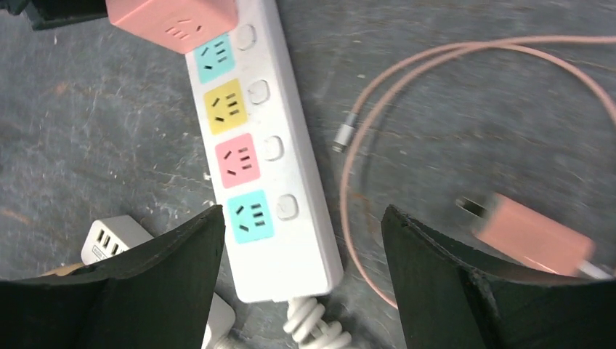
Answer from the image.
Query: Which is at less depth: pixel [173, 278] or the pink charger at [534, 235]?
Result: Pixel [173, 278]
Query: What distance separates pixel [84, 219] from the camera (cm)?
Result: 34.0 centimetres
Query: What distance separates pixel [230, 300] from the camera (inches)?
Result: 10.6 inches
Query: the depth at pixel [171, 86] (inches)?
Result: 11.6 inches
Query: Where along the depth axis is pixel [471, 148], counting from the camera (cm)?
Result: 20.2 centimetres
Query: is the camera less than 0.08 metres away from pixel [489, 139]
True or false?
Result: False
